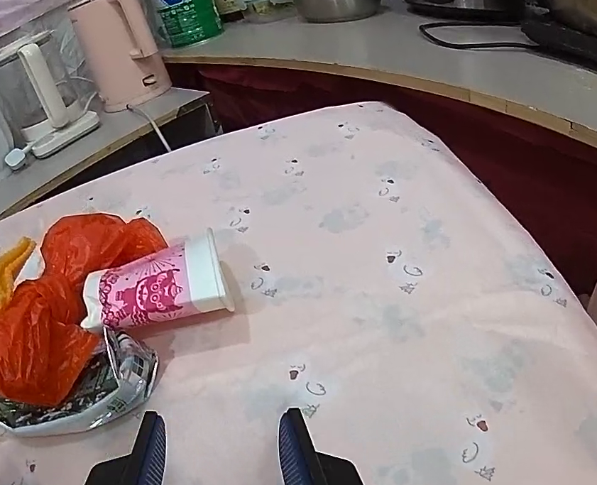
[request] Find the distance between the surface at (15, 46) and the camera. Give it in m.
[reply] 0.607 m
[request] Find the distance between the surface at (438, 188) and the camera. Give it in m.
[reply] 0.334 m
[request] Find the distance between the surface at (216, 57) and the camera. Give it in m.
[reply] 0.721 m
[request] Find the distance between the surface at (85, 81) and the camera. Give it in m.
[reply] 0.875 m
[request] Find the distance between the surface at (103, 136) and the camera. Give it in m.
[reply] 0.687 m
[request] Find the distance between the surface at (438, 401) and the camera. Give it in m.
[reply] 0.200 m
